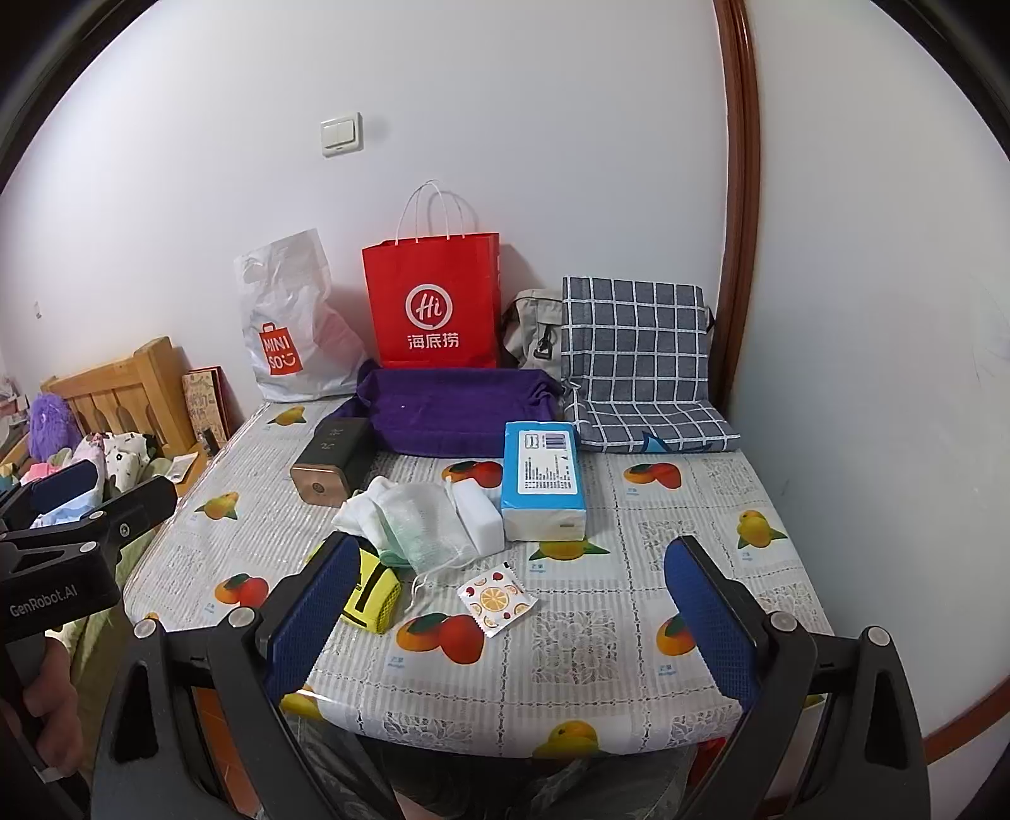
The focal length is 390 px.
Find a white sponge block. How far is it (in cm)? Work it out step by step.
Position in the image: (478, 514)
Endpoints: (463, 481), (497, 552)
Size in the image = sqrt((497 - 463)^2 + (552 - 481)^2) = 79 px
Real size: about 8.8 cm
Depth = focal length * real size / size in the image = 390 * 8.8 / 79 = 43.4 cm
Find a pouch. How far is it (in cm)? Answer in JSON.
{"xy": [373, 589], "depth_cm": 34.0}
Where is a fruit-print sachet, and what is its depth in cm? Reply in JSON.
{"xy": [498, 600], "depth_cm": 35.6}
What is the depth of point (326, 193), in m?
0.63
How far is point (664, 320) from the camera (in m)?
0.62
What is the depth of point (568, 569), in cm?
38.9
